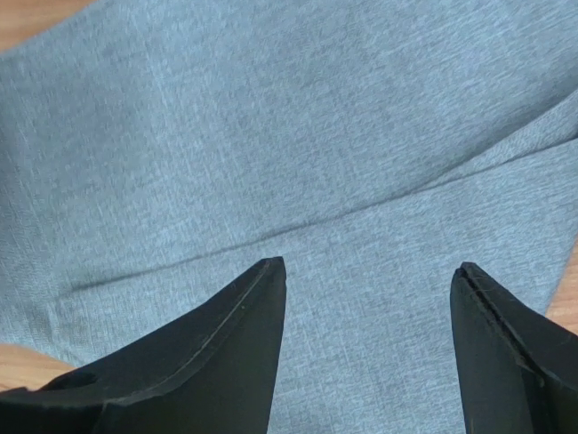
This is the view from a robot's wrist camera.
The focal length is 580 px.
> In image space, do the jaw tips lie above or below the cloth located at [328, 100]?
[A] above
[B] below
[B]
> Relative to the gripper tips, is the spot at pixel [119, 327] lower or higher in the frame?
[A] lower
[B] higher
[A]
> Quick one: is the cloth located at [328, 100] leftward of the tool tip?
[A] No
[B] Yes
[B]
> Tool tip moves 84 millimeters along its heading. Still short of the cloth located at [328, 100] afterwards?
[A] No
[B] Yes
[B]
